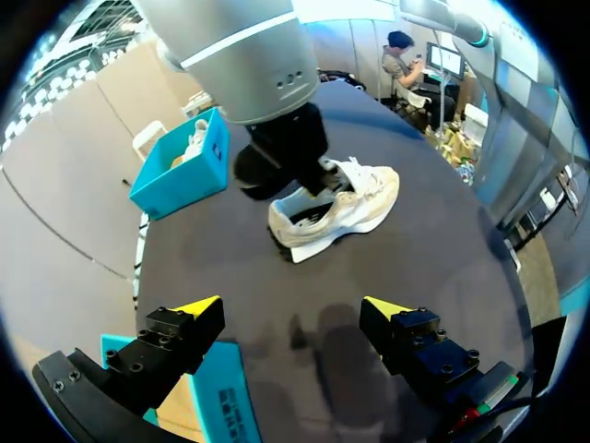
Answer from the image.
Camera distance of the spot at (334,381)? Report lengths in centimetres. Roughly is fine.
24

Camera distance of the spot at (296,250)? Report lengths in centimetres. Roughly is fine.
35

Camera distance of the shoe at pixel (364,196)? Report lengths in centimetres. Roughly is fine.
32

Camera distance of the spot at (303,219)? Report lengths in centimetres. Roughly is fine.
37

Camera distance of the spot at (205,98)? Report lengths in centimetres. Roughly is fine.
155

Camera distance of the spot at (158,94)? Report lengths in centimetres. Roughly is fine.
160

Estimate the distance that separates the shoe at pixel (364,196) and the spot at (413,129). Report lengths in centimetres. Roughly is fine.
44

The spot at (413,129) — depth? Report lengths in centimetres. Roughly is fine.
51

